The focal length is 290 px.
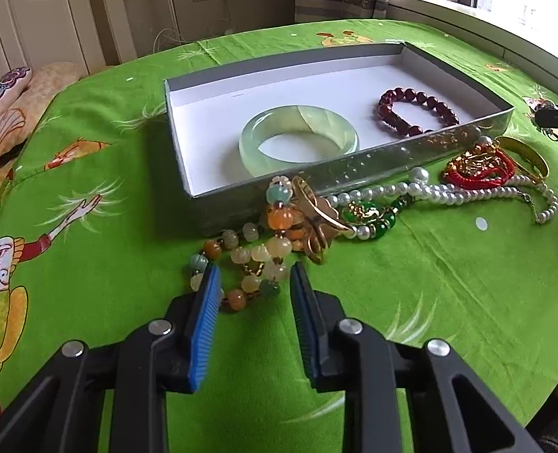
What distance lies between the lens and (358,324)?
0.258 feet

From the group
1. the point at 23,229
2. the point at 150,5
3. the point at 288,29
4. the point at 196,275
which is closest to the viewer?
the point at 196,275

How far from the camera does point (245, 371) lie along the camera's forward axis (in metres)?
0.115

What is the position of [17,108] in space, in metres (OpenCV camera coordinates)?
(-0.732, -0.316, 0.533)

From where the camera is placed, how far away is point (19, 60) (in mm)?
646

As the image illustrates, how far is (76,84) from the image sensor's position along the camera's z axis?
0.363 meters

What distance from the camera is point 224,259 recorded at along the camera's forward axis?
0.151 m

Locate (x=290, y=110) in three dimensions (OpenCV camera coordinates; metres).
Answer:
(0.009, -0.083, 0.201)

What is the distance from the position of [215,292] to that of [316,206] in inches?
2.54

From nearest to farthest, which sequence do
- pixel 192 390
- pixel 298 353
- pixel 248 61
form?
pixel 192 390 → pixel 298 353 → pixel 248 61

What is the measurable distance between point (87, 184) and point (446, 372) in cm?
24.3

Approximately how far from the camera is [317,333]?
0.077 m

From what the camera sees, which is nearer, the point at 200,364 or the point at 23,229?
the point at 200,364

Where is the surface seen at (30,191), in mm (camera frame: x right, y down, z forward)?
(-221, -26, 194)

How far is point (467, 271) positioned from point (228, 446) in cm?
14.5

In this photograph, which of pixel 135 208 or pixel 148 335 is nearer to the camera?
pixel 148 335

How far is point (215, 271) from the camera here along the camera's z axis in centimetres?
11.1

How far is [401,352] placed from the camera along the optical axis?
0.237 feet

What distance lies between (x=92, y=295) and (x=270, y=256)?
0.332 feet

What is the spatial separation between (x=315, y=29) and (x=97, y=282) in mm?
509

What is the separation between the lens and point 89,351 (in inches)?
2.54

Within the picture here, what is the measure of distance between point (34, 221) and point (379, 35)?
1.849 ft

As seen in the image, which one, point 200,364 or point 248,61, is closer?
point 200,364
